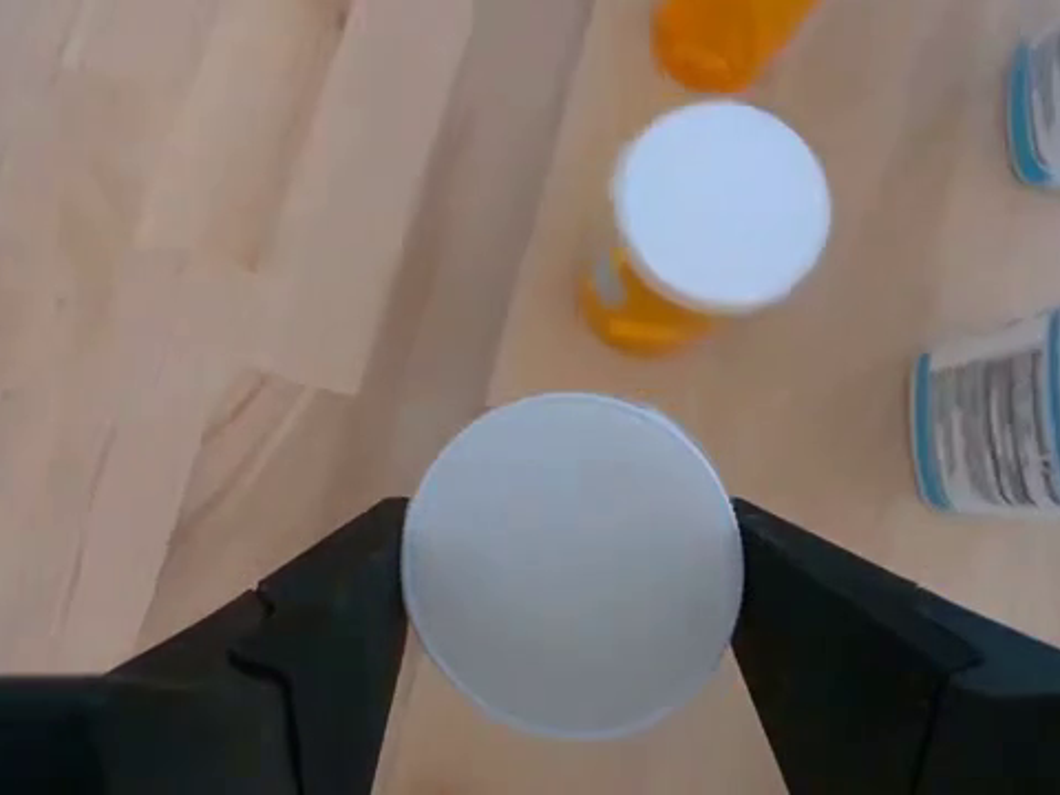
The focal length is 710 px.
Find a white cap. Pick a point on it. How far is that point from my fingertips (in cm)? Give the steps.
Where the fingertips would meet: at (575, 524), depth ≈ 10.9 cm
White cap: at (575, 553), depth ≈ 9.6 cm
Forward = object depth - fingertip depth = 9.6 - 10.9 = -1.3 cm
Right of the fingertips ≈ -0.1 cm
Down from the fingertips ≈ 0.2 cm
Total distance = √(forward² + right² + down²) = √((-1.3)² + (-0.1)² + 0.2²) = 1.3 cm
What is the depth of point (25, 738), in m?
0.034
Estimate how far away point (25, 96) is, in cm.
25.0
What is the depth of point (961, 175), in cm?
22.9
